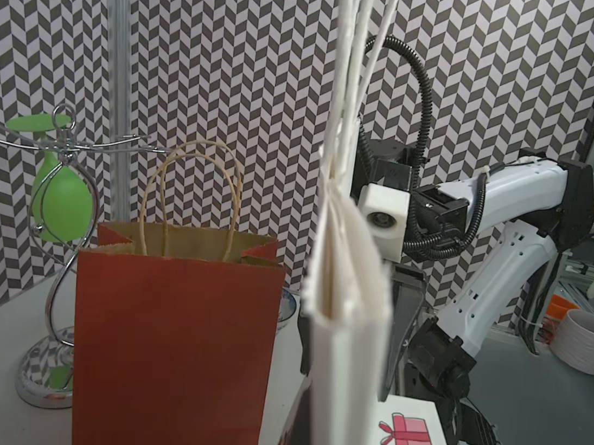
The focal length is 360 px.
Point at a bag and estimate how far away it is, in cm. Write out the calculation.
Position in the image: (178, 313)
Opposite edges: (76, 310), (277, 316)
Size in the image = √((277 − 76)² + (316 − 310)²) = 201 px
Actual size ≈ 20.1 cm
Distance from the camera = focal length × actual size / size in the image = 360 × 20.1 / 201 = 36.0 cm
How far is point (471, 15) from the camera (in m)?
0.676
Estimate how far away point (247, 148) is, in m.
0.823
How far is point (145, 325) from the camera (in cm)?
37.4
